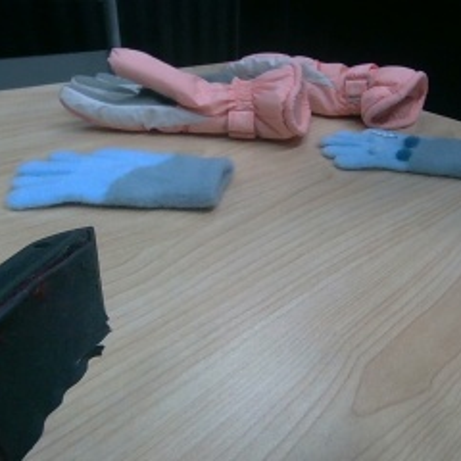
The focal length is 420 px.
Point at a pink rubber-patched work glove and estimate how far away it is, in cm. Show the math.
Pixel: (379, 93)
Endpoints: (323, 114), (328, 64)
Size in pixels = sqrt((328 - 323)**2 + (114 - 64)**2) = 50 px
True size ~ 5.0 cm
Depth = focal length * true size / size in pixels = 420 * 5.0 / 50 = 42.0 cm
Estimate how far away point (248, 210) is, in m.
0.260
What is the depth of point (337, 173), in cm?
31.4
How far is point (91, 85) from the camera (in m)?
0.355
